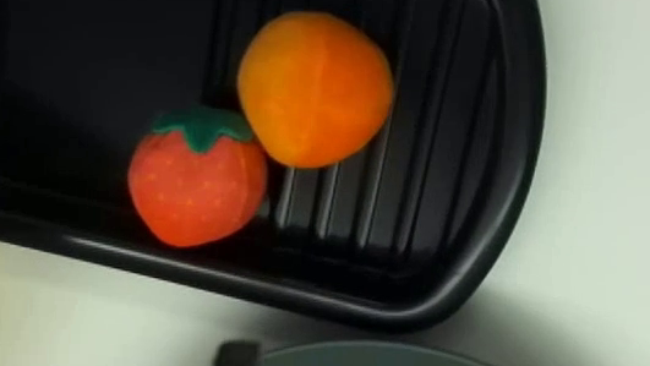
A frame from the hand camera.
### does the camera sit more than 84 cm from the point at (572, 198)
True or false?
false

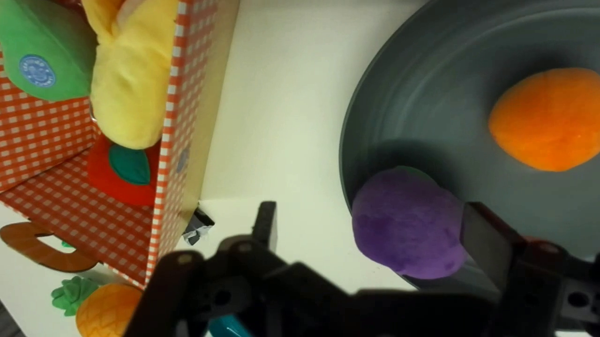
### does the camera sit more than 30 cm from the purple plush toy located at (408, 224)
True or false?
false

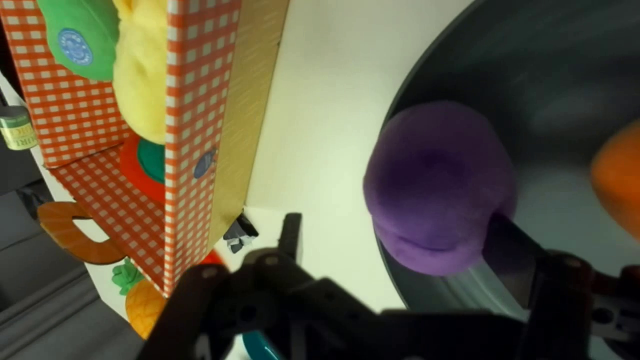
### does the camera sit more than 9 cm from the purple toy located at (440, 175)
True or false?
true

